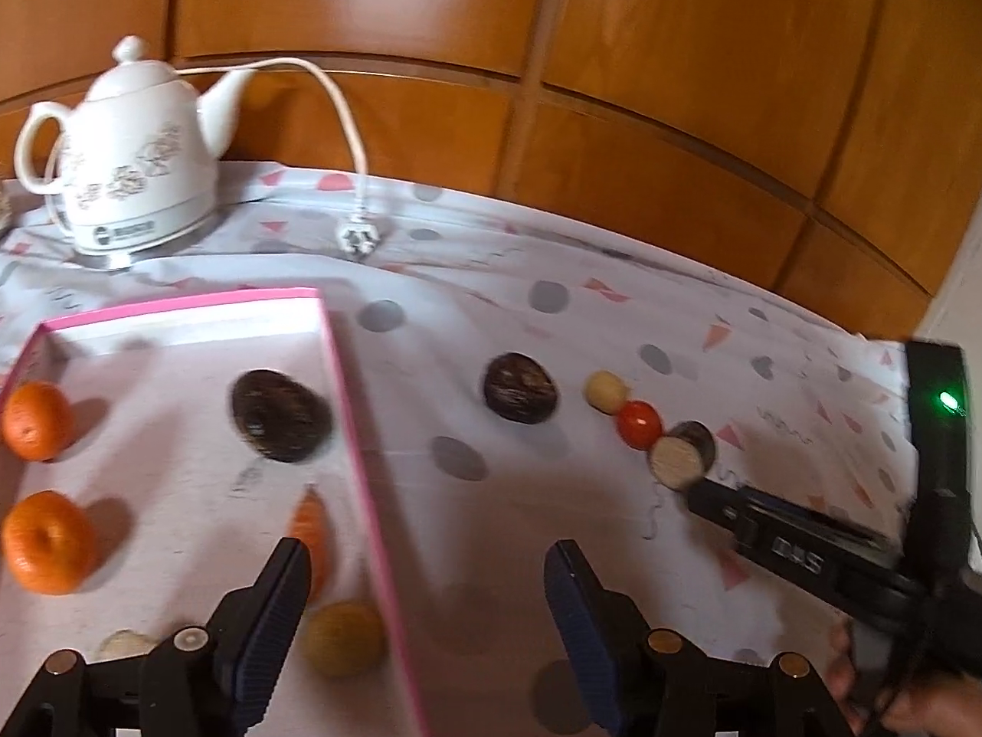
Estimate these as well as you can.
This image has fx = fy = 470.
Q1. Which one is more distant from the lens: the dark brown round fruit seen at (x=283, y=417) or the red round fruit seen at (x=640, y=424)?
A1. That's the red round fruit.

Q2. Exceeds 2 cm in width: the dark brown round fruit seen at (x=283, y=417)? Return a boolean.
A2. true

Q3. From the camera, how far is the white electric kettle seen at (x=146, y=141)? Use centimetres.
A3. Roughly 26.6 cm from the viewpoint.

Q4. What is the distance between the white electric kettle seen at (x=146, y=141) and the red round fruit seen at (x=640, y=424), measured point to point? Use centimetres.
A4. They're about 40.2 cm apart.

